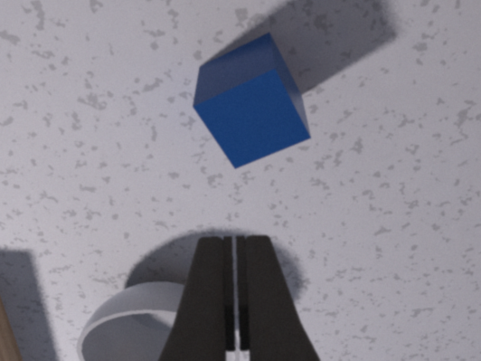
What is the Euclidean distance from the gripper fingertips to the bowl at pixel column 134, row 328? No need to be exact. Answer: 24 cm
How distant is the spot at pixel column 89, row 346 from the gripper fingertips? No need to be exact. Answer: 22 cm
The gripper needs to line up with the spot at pixel column 13, row 204; what side-to-side move does that take? No need to be exact. Answer: left: 12 cm
